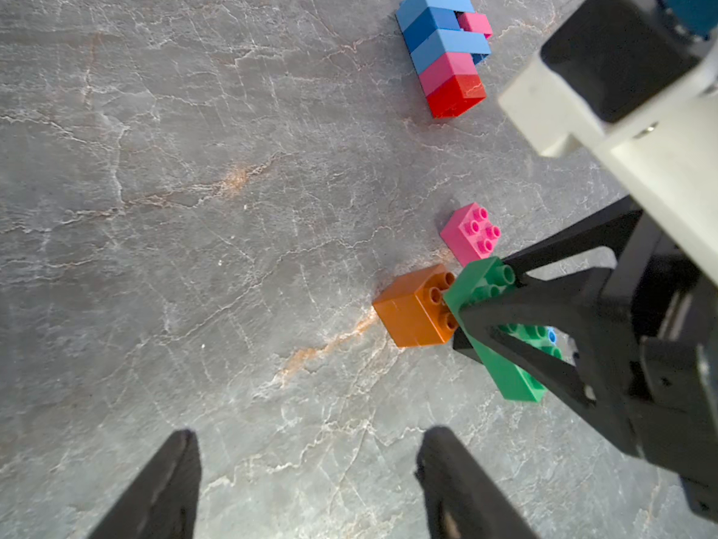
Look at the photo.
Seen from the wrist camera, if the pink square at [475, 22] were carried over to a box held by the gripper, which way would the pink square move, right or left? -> Left
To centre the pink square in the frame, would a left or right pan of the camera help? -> Right
